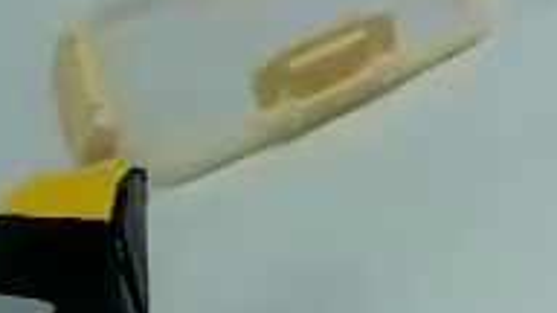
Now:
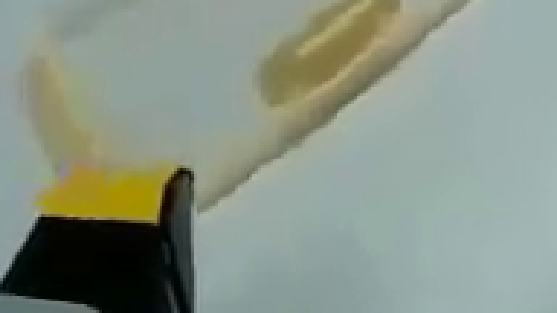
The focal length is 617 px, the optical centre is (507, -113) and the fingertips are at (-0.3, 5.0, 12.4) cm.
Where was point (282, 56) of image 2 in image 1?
[277, 67]
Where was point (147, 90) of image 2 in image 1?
[158, 78]
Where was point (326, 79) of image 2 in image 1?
[317, 92]
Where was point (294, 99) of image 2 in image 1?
[284, 105]
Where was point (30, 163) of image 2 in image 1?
[40, 119]
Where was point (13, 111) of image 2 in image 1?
[36, 76]
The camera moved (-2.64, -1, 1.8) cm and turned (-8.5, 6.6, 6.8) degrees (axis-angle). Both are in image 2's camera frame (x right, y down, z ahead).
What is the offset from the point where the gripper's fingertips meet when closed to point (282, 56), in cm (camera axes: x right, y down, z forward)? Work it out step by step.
In image 1: (277, 67)
Lens distortion: large, but it has little effect on this depth
Without the rotation = (277, 67) rotated by (8.5, -6.6, -6.8) degrees = (220, 8)
Parallax in x = 220 − 282 = -62 px
Pixels from centre = 220 − 507 = -287 px
Depth = (focal length × move right − pixels from centre × move ahead) ÷ parallax = (617 × (-2.64) − (-287) × 1.8) ÷ (-62) = (-1628.88 − (-516.6)) ÷ (-62) = -1112.28 ÷ (-62) = 17.9 cm
Right of the camera ≈ -7.0 cm
Down from the camera ≈ 5.3 cm
From the fingertips = (right, down, depth) − fingertips = (-7.0, 5.3, 17.9) − (-0.3, 5.0, 12.4) = (-6.7, 0.3, 5.5) cm
If I closed now, would that point be between the fingertips? no
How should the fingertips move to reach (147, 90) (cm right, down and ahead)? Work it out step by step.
In image 1: (158, 78)
Lens distortion: too large to triangulate
Depth ≈ 19.2 cm
Right of the camera ≈ -13.4 cm
Down from the camera ≈ 7.6 cm
From the fingertips = (right, down, depth) − fingertips = (-13.4, 7.6, 19.2) − (-0.3, 5.0, 12.4) = (-13.1, 2.6, 6.8) cm
If I closed now, would that point be between the fingertips? no
